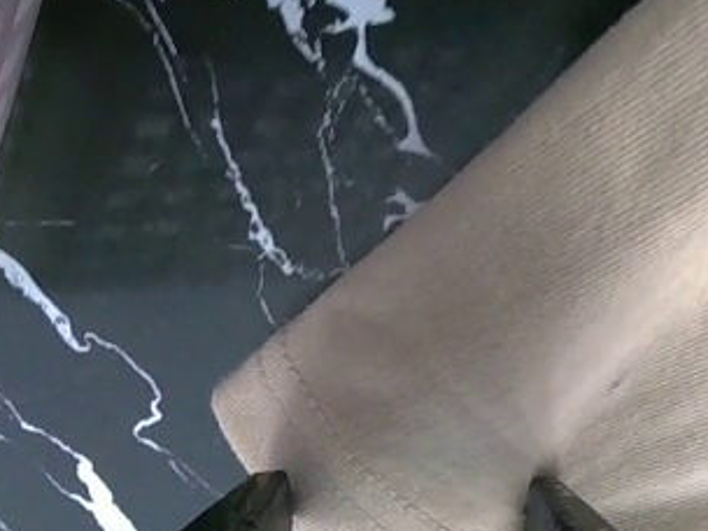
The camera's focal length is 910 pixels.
Q1. I need the actual distance from the spot at (541,213) to the spot at (5,3), not the on-screen one.
A1. 7.2 cm.

Q2. How much distance separates the camera from the spot at (541,213)?
A2. 12.5 cm.

Q3. Give me the range from the camera to the spot at (5,3).
A3. 11.7 cm.

Q4. Identify whichever of the spot at (418,143) and the spot at (289,411) lies farther from the camera.
A4. The spot at (289,411).

Q5. How far are the spot at (418,143) and the spot at (255,513) from each other?
A5. 5.6 cm.

Q6. Roughly how far is the spot at (511,78) from the spot at (75,19) in the actual scene?
A6. 7.2 cm.

